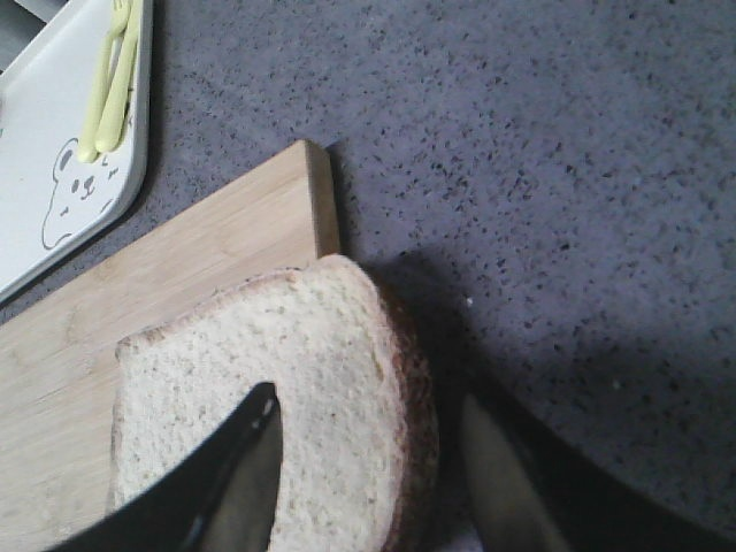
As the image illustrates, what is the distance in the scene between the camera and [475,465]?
103 millimetres

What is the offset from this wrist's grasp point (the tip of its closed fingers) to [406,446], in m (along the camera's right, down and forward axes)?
(0.008, 0.017, 0.034)

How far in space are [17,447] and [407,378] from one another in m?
0.253

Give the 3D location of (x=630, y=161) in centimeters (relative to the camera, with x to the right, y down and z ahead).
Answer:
(8.1, -3.1, 17.3)

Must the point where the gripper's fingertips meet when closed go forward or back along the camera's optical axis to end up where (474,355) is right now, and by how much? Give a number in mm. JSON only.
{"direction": "forward", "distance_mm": 66}

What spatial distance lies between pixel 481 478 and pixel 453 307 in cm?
9.6

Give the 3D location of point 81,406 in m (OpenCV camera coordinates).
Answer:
(-0.139, 0.070, 0.280)

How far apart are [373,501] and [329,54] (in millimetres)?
211

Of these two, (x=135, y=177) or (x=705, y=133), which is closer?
(x=705, y=133)

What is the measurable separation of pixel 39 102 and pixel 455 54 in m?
0.423

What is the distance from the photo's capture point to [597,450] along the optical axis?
0.153 metres

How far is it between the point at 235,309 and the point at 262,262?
0.033 meters

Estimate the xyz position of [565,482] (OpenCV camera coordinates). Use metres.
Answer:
(0.026, 0.028, 0.073)

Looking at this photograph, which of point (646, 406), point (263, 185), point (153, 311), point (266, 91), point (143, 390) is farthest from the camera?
point (266, 91)

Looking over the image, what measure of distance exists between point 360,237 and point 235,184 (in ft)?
0.235

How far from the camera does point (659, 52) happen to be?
0.179 meters

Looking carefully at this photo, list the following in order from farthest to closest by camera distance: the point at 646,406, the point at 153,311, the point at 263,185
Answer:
the point at 153,311 → the point at 263,185 → the point at 646,406

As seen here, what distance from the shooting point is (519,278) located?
0.597 feet

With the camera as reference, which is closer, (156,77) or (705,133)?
(705,133)

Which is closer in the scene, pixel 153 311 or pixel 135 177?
pixel 153 311

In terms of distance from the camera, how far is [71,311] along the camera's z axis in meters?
0.315

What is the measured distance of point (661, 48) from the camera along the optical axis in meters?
0.179

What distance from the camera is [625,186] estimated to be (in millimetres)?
171

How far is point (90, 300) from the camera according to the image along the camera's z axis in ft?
1.006

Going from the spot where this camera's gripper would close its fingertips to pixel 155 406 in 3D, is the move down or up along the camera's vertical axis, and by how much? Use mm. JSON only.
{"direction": "down", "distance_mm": 23}

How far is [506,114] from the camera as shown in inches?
8.10

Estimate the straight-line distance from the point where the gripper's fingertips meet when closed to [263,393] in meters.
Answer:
0.025
